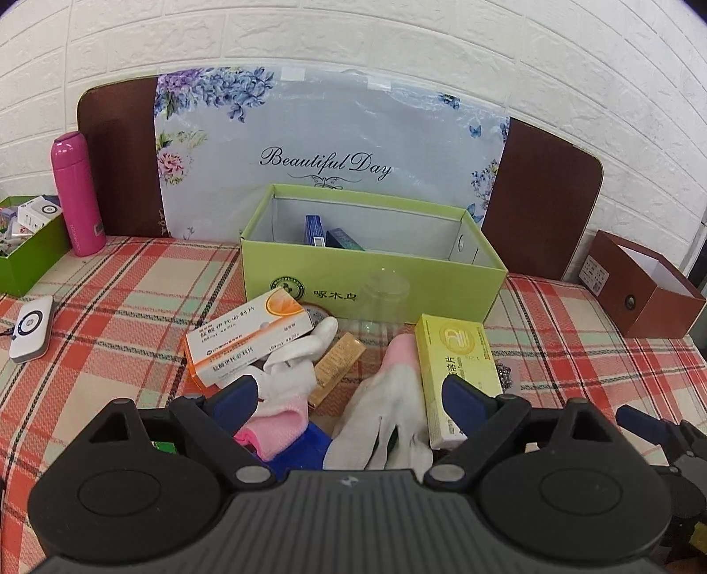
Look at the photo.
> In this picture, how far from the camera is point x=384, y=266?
317 mm
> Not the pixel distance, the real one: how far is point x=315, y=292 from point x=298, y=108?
233 mm
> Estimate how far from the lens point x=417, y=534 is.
43 mm
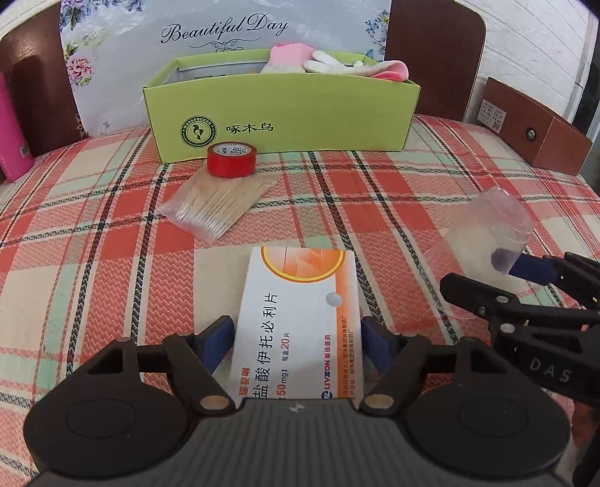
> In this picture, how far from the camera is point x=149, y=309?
163 mm
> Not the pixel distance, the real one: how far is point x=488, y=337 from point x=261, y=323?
159 mm
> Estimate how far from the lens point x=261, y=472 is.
39 mm
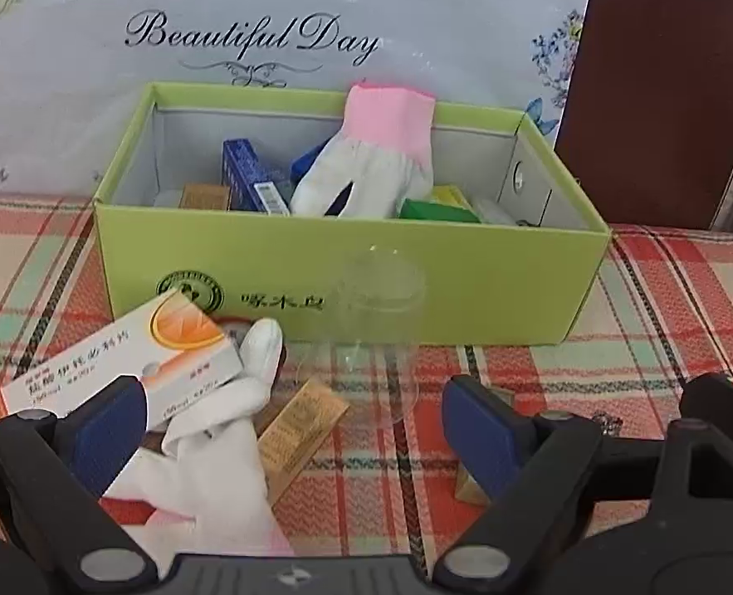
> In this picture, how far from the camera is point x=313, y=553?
261 mm
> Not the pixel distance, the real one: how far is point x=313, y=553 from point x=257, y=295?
139 mm
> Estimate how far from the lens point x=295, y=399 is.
282 mm
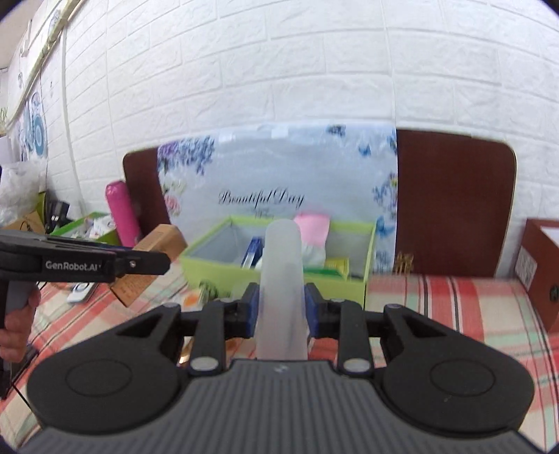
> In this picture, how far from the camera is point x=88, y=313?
381 mm
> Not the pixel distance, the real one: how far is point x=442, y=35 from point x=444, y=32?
7 mm
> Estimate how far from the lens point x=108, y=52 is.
488 mm
